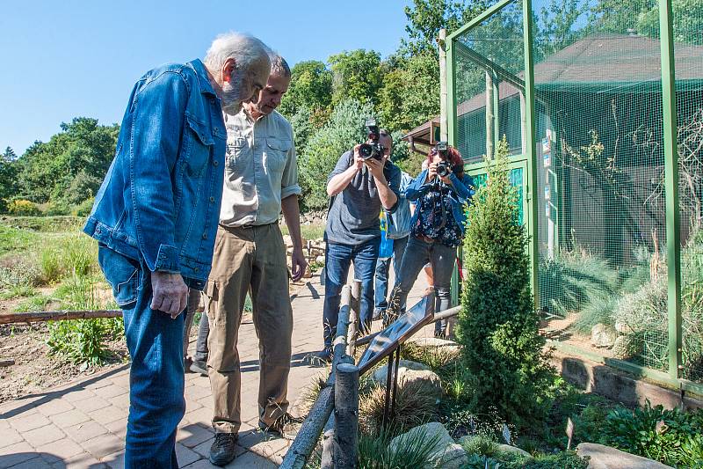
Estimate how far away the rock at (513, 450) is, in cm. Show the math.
Edges: (497, 446), (531, 455)
Actual size ≈ 17.9 cm
Apparent size = √((531 - 497)² + (455 - 446)²) = 35 px
Focal length ≈ 460 px
Depth = focal length · actual size / apparent size = 460 · 17.9 / 35 = 235.3 cm
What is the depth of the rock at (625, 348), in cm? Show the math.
Edges: (612, 347), (642, 346)
Actual size ≈ 22.3 cm
Apparent size = √((642 - 612)² + (347 - 346)²) = 30 px
Depth = focal length · actual size / apparent size = 460 · 22.3 / 30 = 341.9 cm
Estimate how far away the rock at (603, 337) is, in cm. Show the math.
Edges: (590, 335), (616, 335)
Actual size ≈ 20.8 cm
Apparent size = 616 - 590 = 26 px
Depth = focal length · actual size / apparent size = 460 · 20.8 / 26 = 368.0 cm
